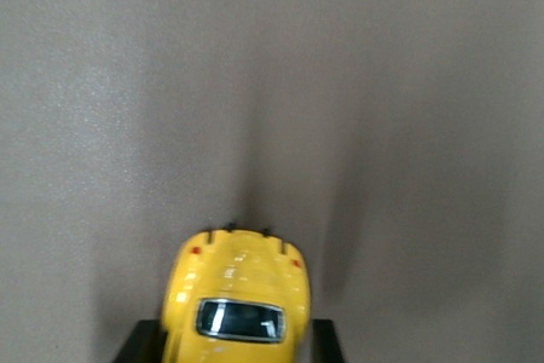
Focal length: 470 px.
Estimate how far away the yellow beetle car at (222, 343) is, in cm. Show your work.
True size ≈ 3.8 cm
Opposite edges: (167, 336), (295, 353)
Apparent size = √((295 - 167)² + (353 - 336)²) = 129 px
Depth = focal length · true size / apparent size = 470 · 3.8 / 129 = 13.8 cm
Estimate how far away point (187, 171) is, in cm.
15.9
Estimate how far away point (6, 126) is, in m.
0.152
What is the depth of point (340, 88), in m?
0.161
